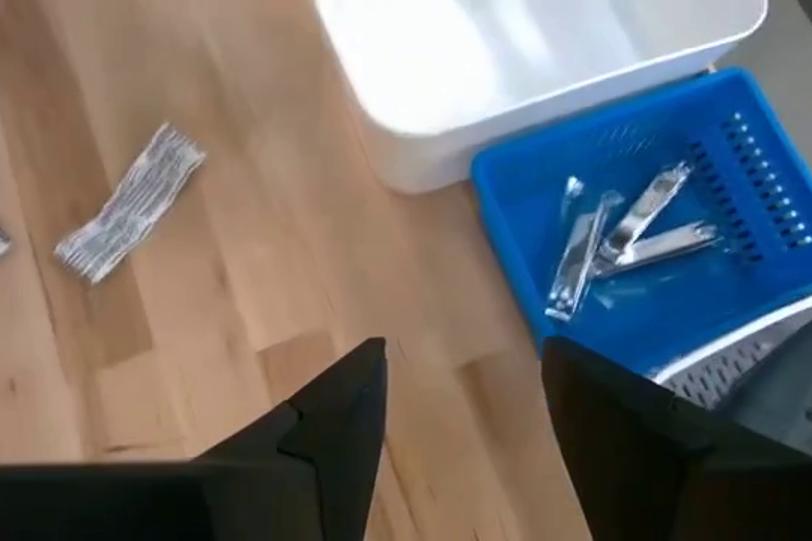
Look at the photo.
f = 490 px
Q: Hey, is the blue bin @ (654, 310) within 0.3 metres of your fingertips right now? True or false?
A: true
Q: gripper pushed 0.3 metres where it points... still short of the white bin @ (468, 69)? True or false?
A: false
Q: The white bin @ (468, 69) - up or down from the gripper's centerline in the wrist image?
A: up
